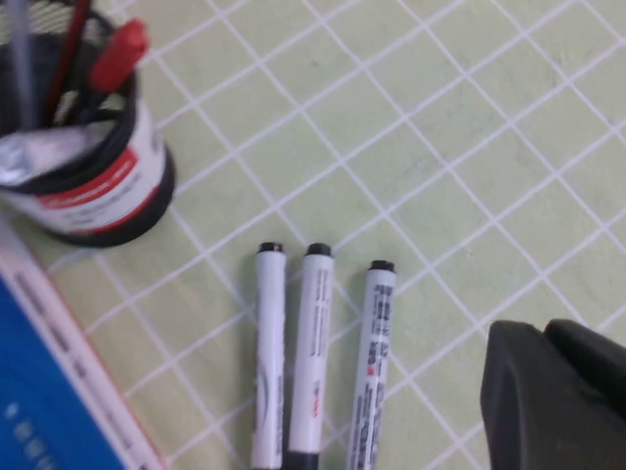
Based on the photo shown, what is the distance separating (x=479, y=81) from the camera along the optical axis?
1.177ft

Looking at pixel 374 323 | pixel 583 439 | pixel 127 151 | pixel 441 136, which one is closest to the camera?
pixel 583 439

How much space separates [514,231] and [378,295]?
8.8 cm

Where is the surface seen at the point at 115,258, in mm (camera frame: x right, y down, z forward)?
(-104, 8, 324)

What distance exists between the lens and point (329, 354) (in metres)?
0.312

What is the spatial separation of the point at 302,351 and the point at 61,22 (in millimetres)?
186

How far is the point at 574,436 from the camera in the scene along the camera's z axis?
0.234ft

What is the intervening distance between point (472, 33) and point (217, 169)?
0.586 ft

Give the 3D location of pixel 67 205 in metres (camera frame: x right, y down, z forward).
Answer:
(-0.105, -0.017, 0.263)

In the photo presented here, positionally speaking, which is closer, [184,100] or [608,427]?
[608,427]

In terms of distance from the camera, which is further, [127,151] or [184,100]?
[184,100]

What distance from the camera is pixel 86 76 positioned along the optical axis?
25.2 cm

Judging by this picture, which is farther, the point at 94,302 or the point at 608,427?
the point at 94,302

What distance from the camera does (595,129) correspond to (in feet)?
1.154

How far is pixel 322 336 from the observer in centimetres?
30.1

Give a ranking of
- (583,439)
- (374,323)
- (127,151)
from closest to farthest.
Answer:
(583,439)
(127,151)
(374,323)

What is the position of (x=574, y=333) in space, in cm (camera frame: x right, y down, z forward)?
(4.8, 1.6, 10.7)

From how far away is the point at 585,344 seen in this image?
0.332ft

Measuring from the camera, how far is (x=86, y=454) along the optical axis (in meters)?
0.265

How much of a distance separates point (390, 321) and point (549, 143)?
144 mm

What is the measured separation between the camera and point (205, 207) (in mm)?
334

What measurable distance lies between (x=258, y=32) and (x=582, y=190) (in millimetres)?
212

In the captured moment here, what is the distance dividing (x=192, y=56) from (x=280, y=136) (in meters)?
0.075
